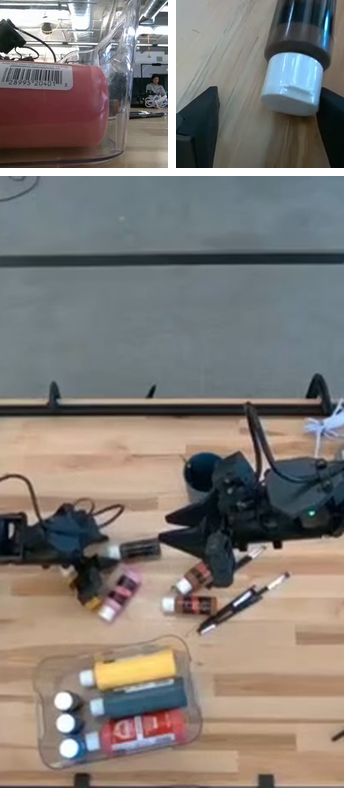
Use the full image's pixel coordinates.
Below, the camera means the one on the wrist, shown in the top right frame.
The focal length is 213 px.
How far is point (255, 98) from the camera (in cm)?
11.1
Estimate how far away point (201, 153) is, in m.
0.074
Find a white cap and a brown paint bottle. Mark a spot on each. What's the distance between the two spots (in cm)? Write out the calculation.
White cap: pixel (292, 81), depth ≈ 8.8 cm
Brown paint bottle: pixel (301, 4), depth ≈ 10.3 cm
Gap in the image plane ≈ 3.7 cm
Depth gap = 10.3 − 8.8 = 1.5 cm
Total distance = √(gap in the image plane² + depth gap²) = √(3.7² + 1.5²) = 4.0 cm
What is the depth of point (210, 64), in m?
0.117
